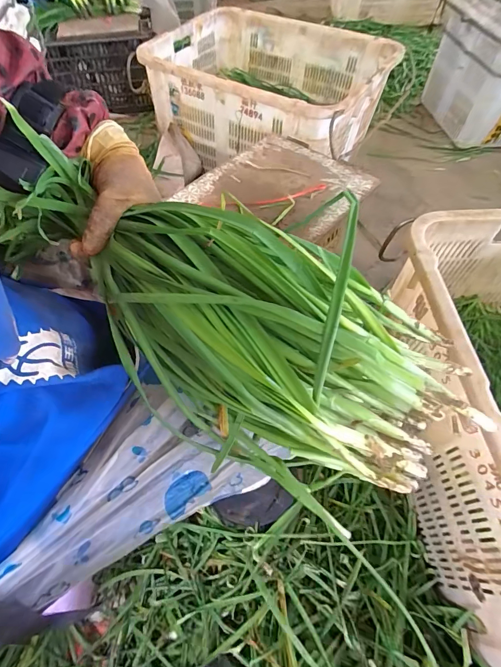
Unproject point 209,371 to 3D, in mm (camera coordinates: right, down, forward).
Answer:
(-32, 26, 252)

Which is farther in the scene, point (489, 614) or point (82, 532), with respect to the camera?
point (489, 614)

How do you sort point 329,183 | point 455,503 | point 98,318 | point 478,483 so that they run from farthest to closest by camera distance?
point 329,183 > point 455,503 > point 478,483 > point 98,318

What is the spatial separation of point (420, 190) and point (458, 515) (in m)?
1.073

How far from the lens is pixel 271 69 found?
1.261 m

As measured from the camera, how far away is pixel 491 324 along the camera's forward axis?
0.811 metres

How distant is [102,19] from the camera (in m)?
1.314

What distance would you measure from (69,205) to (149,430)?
8.13 inches

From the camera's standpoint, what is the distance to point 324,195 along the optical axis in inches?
31.80

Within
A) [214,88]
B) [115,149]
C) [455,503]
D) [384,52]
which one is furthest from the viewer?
[384,52]

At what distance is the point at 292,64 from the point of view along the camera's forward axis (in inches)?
48.02

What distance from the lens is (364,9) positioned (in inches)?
73.28

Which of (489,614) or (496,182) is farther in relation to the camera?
(496,182)

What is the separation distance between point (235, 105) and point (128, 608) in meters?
1.144

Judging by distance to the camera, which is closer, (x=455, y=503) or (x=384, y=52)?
(x=455, y=503)

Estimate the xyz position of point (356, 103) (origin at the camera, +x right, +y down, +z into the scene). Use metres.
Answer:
(0.246, -0.564, 0.881)

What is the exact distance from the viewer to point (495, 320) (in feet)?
2.702

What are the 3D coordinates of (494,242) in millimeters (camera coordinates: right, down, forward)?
(438, -171, 708)

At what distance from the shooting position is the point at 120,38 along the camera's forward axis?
1.286 metres

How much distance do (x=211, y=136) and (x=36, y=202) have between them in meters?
0.927

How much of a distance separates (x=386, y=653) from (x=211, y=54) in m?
1.650

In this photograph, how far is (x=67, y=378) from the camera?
0.264 m

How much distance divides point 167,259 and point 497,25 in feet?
4.698
